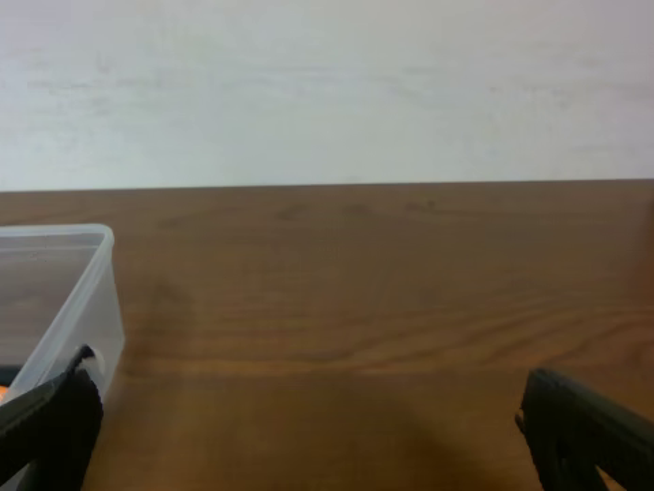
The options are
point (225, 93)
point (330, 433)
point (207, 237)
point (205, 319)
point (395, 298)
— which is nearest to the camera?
point (330, 433)

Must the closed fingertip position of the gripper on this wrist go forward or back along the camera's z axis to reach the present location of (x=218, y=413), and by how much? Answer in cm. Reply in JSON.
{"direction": "forward", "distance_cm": 19.7}

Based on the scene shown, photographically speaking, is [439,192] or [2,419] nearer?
[2,419]

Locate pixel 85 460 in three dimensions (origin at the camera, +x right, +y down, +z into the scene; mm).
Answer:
(-50, 44, 89)

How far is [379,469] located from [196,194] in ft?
1.432

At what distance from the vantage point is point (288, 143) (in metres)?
0.585

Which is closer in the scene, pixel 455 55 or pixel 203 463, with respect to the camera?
pixel 203 463

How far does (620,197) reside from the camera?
0.605 meters

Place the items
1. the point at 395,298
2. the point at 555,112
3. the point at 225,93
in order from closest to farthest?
the point at 395,298, the point at 225,93, the point at 555,112

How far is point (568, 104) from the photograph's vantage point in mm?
590

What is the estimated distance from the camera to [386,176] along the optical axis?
0.622 meters

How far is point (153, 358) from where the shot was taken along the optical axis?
13.07 inches

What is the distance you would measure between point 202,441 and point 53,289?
16.1 cm

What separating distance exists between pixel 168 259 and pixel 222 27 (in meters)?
0.275

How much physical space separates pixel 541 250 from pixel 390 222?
0.164 metres

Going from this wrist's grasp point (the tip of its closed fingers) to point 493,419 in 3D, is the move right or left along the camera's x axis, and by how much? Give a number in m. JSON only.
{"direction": "right", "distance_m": 0.114}

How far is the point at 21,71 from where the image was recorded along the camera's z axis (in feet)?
1.660

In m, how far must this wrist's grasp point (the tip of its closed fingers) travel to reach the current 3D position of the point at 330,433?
0.206

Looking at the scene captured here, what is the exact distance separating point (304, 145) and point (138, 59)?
0.226 metres

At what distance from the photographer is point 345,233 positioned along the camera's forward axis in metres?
0.505

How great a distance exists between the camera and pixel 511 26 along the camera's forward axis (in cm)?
53.3

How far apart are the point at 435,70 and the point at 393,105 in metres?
0.065

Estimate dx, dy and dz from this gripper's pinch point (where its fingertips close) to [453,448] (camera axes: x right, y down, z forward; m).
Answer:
(0.082, 0.091, 0.182)

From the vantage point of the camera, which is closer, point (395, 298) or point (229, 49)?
point (395, 298)

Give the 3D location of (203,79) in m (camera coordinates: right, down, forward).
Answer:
(-0.150, -0.202, 0.531)

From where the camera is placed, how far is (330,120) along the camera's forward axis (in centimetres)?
57.3

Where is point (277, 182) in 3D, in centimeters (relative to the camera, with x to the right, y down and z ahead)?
(-6.9, -8.8, 61.2)
